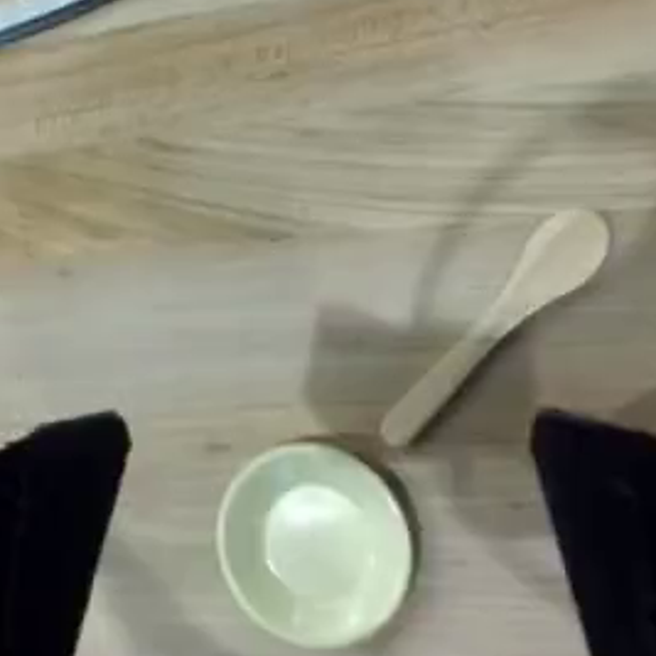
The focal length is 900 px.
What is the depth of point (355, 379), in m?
0.346
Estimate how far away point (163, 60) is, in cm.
36.3
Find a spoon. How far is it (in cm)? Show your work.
Location: (497, 325)
Opposite edges: (381, 434), (600, 216)
Apparent size = √((600 − 381)² + (434 − 216)²) = 309 px
True size ≈ 11.1 cm
Depth = focal length × true size / apparent size = 900 × 11.1 / 309 = 32.3 cm
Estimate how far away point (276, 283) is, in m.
0.354
